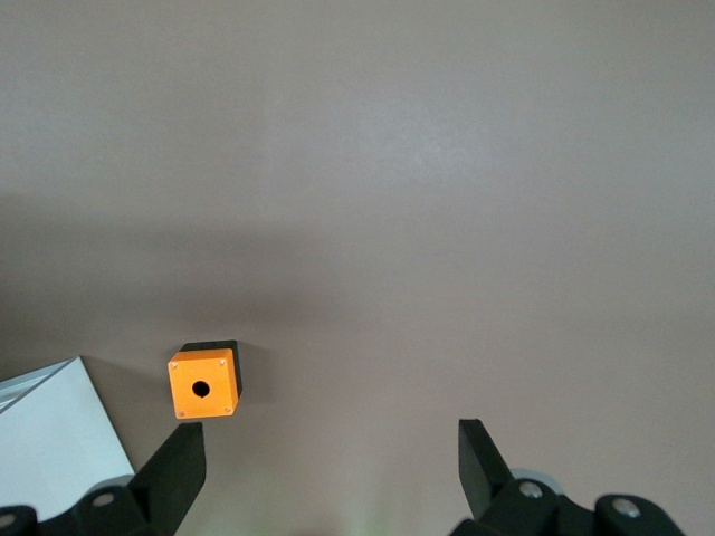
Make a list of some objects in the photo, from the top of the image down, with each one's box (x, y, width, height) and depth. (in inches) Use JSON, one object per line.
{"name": "orange and black box", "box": [168, 341, 74, 78], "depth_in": 20.7}
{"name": "white box", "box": [0, 357, 134, 164], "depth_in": 19.1}

